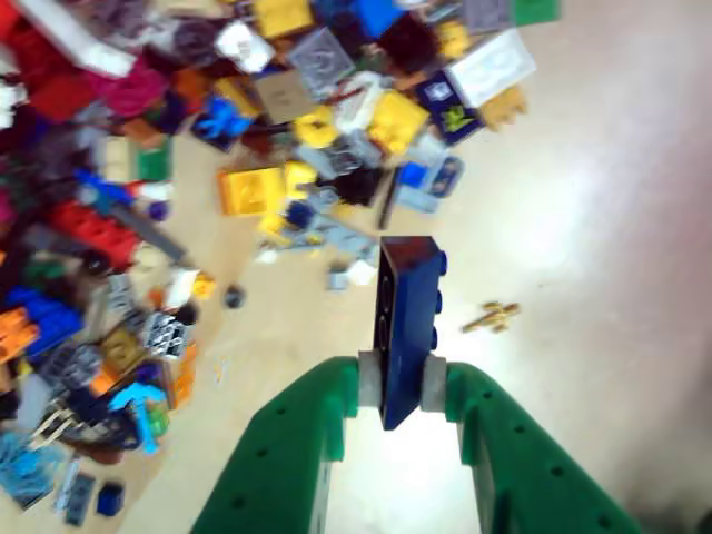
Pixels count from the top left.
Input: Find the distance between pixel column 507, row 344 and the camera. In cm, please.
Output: Approx. 15.7 cm
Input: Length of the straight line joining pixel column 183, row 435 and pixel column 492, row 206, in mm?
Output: Approx. 163 mm
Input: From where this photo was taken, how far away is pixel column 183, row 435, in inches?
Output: Approx. 6.8 in
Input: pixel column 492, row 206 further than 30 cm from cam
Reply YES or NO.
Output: NO
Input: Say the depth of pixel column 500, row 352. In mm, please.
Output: Approx. 158 mm
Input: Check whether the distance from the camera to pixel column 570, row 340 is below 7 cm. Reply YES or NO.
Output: NO
